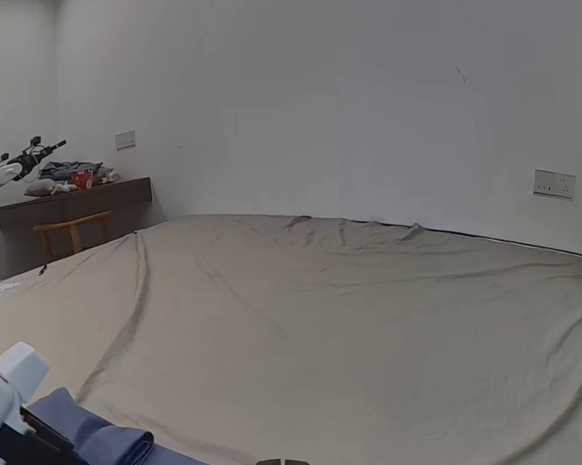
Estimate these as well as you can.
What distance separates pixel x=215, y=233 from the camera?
Roughly 1.37 meters.
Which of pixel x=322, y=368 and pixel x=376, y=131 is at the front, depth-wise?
Pixel x=322, y=368.
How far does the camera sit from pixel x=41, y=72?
Roughly 2.05 meters.
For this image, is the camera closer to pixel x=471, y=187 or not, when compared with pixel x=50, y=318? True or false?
False.
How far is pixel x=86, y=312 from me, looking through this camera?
Roughly 0.67 meters.
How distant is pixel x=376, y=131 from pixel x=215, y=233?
Roughly 0.77 meters.
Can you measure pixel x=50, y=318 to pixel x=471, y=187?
Roughly 1.46 meters.
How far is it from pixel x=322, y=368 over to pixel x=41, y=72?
Roughly 2.83 meters.
